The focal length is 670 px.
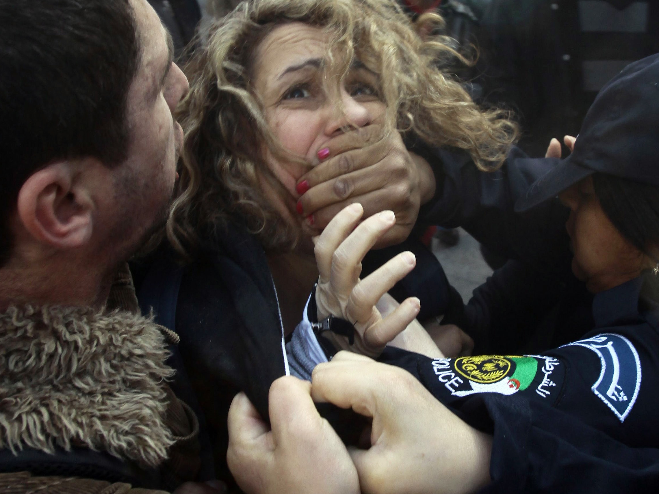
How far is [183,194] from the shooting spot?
1.49 meters

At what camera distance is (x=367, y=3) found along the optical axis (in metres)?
1.71

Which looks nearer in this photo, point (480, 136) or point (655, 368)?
point (655, 368)

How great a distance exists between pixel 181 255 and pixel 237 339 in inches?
9.2

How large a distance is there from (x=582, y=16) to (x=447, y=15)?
2.43 ft

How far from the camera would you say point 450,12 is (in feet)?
11.2

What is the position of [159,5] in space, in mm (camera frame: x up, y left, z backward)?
(1311, 913, -3643)

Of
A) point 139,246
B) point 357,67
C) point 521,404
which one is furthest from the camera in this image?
point 357,67

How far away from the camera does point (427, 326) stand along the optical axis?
1.60 meters

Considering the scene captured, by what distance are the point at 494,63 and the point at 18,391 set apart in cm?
270

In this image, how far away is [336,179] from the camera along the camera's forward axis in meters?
1.43

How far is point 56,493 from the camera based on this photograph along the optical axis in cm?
86

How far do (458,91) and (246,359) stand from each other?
103 cm

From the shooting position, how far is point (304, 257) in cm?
162

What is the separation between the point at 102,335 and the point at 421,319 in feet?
2.65

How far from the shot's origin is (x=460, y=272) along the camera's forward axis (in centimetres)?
419

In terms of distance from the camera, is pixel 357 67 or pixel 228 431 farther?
pixel 357 67

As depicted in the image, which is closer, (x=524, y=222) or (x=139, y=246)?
(x=139, y=246)

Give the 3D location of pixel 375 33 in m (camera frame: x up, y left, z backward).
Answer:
(0.52, -0.11, -1.60)

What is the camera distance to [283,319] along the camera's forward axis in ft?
5.12

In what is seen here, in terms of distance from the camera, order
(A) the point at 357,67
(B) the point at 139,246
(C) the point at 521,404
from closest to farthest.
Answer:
(C) the point at 521,404 < (B) the point at 139,246 < (A) the point at 357,67

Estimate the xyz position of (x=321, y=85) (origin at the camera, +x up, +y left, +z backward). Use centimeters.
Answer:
(37, 2, -152)

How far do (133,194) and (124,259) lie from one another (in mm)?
140
